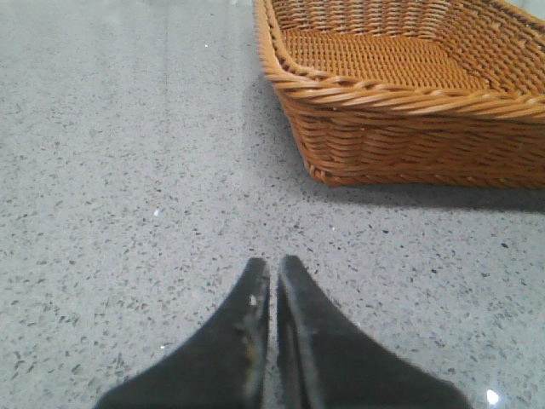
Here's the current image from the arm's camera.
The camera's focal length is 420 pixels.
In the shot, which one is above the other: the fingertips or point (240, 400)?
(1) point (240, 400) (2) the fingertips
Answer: (2) the fingertips
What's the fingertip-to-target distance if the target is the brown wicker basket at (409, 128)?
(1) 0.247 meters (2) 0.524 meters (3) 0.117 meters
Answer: (3) 0.117 meters
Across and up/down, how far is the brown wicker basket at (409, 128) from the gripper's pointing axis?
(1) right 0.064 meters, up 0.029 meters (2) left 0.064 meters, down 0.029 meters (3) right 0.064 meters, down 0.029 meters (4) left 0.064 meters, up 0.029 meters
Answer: (1) right 0.064 meters, up 0.029 meters
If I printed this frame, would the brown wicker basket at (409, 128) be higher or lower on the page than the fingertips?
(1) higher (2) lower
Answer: (1) higher
